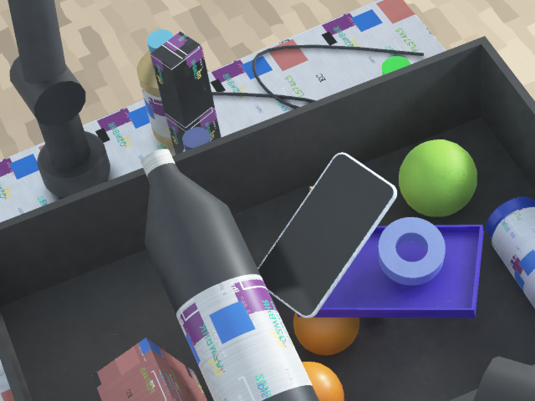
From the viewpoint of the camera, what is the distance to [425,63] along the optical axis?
153.3 cm

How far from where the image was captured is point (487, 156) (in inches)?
62.76

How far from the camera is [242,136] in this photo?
149.8 cm

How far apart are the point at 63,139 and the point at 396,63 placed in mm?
396

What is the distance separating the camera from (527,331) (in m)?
1.444

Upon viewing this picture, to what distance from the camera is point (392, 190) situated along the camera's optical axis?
54.16 inches

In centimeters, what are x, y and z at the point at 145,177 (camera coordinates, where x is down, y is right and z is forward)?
(-2.4, -12.7, 148.4)

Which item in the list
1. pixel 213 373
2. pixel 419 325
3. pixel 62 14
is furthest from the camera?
pixel 62 14

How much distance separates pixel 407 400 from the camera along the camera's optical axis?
4.623 ft

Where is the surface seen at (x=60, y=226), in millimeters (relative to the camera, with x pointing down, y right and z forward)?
(27, -216, 1487)

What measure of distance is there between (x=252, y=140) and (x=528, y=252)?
0.310 m

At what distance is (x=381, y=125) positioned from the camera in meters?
1.574

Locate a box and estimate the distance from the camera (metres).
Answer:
(185,88), 1.503 metres

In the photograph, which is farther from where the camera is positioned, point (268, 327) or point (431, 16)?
point (431, 16)

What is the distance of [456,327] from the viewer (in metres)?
1.457

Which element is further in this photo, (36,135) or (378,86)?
(36,135)

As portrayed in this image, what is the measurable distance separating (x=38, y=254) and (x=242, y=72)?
0.373 m

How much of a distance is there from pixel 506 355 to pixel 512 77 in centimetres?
29.6
